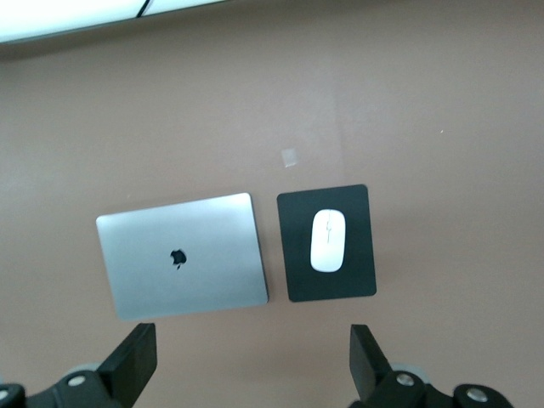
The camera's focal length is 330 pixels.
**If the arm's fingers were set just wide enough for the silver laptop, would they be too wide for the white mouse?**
yes

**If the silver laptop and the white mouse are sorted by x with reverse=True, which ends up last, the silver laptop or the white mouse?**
the silver laptop

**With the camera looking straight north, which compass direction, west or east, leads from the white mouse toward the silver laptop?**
west

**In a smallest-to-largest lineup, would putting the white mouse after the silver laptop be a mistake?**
yes

